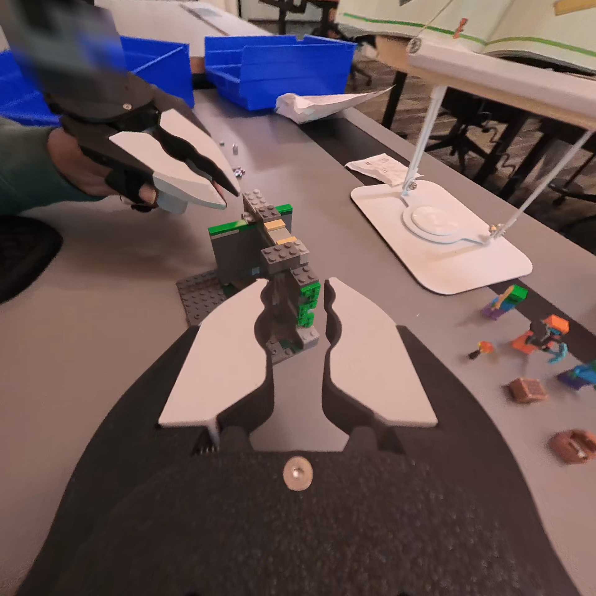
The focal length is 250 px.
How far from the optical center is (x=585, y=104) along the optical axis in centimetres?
18.3

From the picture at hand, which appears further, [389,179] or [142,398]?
[389,179]

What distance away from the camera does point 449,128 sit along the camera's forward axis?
8.757 ft

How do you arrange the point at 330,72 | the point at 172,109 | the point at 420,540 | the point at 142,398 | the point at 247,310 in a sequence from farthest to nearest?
the point at 330,72, the point at 172,109, the point at 247,310, the point at 142,398, the point at 420,540

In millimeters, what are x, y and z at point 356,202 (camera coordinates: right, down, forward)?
(87, -143, 374)

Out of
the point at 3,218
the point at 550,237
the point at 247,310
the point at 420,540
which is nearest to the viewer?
the point at 420,540

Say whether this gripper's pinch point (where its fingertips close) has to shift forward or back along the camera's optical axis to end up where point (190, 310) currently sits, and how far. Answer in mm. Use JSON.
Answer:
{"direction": "forward", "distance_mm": 95}

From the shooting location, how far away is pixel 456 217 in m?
0.36

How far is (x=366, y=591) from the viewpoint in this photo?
0.121 ft

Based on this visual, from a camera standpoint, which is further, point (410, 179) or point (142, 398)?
point (410, 179)

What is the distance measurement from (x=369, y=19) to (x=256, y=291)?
364 mm

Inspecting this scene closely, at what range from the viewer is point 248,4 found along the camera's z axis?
15.811 ft

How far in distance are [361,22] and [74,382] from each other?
1.522 ft

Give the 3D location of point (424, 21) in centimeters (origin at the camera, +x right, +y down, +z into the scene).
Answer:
(12.2, -26.6, 24.1)

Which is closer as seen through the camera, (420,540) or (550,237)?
(420,540)

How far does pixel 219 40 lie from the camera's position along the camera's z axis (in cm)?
58.9

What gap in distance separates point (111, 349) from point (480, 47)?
41.8 cm

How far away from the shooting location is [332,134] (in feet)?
1.76

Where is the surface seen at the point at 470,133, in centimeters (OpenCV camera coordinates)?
(169.3, -161.7, 246.0)

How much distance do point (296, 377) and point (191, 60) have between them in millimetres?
792

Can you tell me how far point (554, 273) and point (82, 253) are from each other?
1.861 ft

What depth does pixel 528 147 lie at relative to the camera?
2393 millimetres

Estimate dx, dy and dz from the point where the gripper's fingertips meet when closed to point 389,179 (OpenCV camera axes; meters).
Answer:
(0.151, -0.187, 0.268)

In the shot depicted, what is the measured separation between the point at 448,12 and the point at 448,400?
1.128 feet

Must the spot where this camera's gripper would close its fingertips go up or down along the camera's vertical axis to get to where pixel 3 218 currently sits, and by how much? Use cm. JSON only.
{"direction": "up", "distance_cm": 8.0}

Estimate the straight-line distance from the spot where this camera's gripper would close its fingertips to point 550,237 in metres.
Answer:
0.43

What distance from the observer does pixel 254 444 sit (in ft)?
0.59
